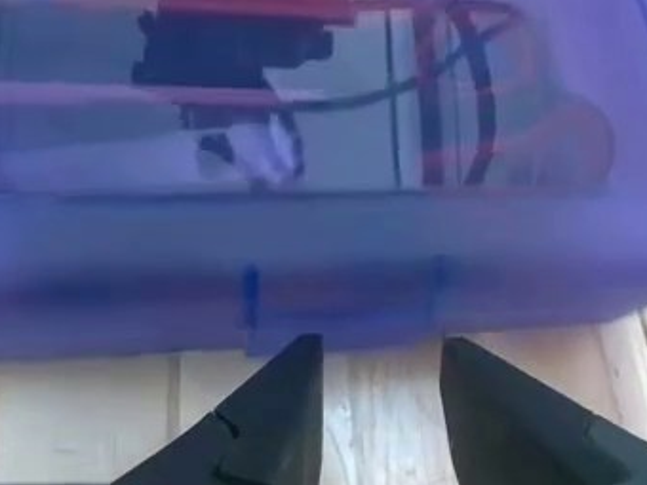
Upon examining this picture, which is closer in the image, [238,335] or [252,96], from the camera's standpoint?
[238,335]

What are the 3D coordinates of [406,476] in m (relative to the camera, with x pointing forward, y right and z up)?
(0.156, 0.021, -0.060)

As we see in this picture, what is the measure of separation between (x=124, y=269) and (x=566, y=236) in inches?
3.50

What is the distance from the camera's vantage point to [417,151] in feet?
0.586

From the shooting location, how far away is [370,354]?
0.551ft

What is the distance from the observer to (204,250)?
0.114 m

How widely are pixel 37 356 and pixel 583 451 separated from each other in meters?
0.124

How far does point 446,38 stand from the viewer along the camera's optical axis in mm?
191

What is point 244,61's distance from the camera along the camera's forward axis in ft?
0.592

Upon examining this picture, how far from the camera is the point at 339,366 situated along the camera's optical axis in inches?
6.50

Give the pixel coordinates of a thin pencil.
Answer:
[77,94]

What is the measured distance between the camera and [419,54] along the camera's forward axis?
18.9cm

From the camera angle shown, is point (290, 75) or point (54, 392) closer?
point (54, 392)

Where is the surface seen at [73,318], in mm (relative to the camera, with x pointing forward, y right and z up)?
(114, -46, -14)

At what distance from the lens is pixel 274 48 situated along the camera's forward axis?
184 mm

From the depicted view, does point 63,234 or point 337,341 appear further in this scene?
point 337,341

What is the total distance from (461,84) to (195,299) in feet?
0.368

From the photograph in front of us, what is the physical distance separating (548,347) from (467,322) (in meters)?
0.051
